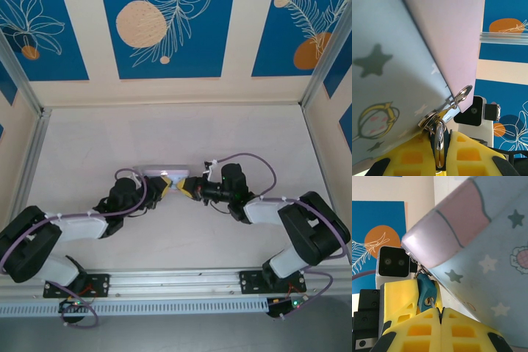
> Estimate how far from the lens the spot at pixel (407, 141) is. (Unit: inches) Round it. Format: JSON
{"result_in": 3}
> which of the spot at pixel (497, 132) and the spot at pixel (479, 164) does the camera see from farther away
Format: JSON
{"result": "spot at pixel (497, 132)"}
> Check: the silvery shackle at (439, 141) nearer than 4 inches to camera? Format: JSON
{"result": true}
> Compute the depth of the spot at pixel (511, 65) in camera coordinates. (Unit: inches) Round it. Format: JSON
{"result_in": 28}
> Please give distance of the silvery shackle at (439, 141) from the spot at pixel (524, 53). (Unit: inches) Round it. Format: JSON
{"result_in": 31}
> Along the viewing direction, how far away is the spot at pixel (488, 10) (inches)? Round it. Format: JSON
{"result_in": 24}
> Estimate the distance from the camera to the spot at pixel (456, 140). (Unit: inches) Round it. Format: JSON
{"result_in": 3}
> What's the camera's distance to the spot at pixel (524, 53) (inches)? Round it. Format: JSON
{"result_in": 28}
